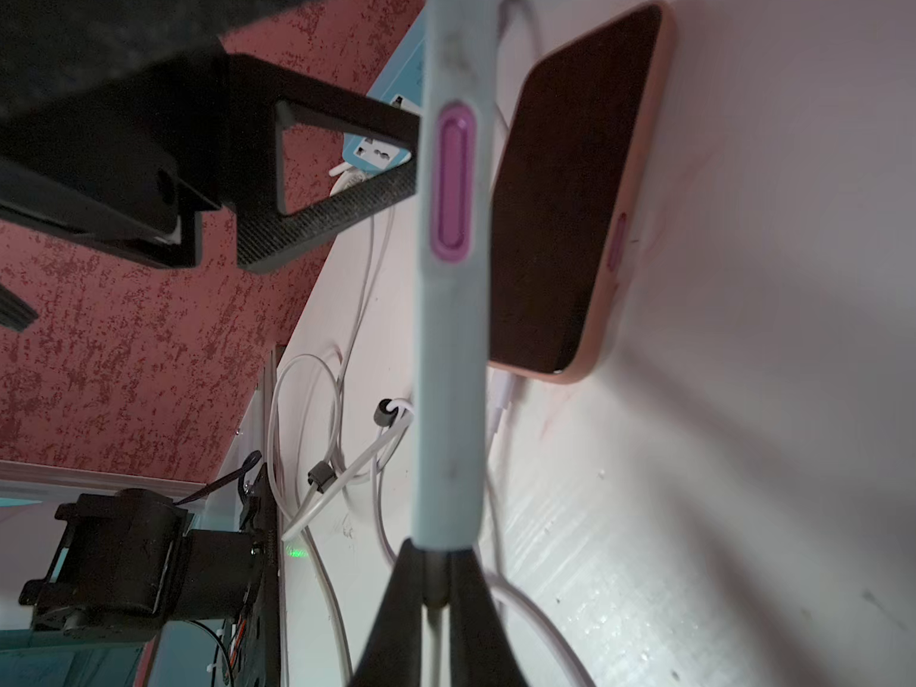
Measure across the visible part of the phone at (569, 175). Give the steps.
Real span ~ 14.9 cm
Edge pixels: (522, 374), (606, 24)
Span in pixels = sqrt((606 - 522)**2 + (374 - 24)**2) = 360 px
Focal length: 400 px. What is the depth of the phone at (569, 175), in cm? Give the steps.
Depth = focal length * real span / span in pixels = 400 * 14.9 / 360 = 16.6 cm
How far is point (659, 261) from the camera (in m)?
0.138
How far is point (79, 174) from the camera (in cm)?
7.1
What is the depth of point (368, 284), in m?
0.363
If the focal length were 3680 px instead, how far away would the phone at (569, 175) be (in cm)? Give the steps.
Depth = focal length * real span / span in pixels = 3680 * 14.9 / 360 = 152.3 cm
